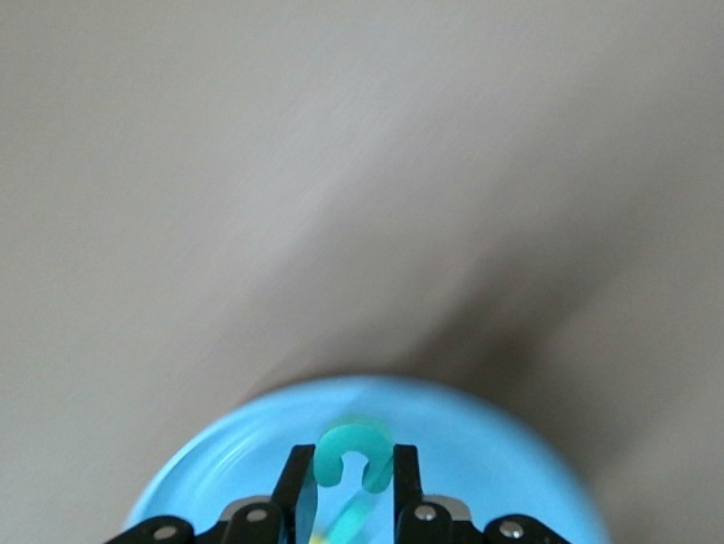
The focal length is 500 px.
The distance from the camera to the spot at pixel (21, 539) is 0.227 metres.
The distance from the camera to the spot at pixel (666, 447) is 0.203 metres.
The distance from the camera to the spot at pixel (257, 16) is 0.193 metres.
The distance from the camera to the spot at pixel (214, 262) is 0.206 metres.
